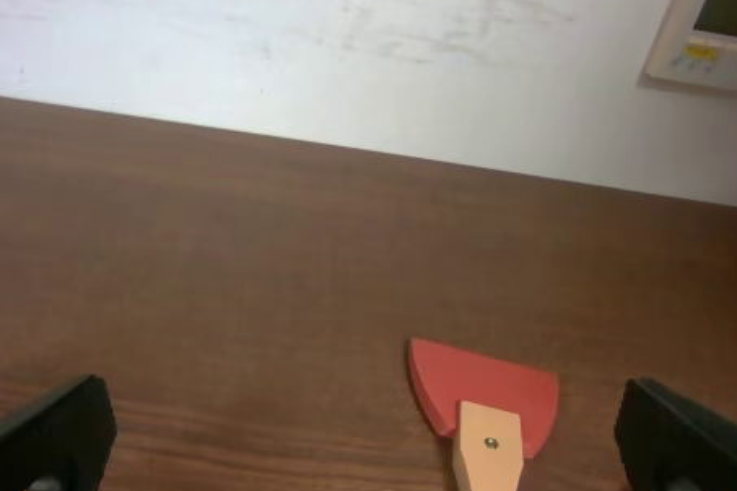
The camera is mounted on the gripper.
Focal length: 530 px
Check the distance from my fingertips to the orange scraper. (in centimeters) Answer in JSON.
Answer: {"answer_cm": 24}
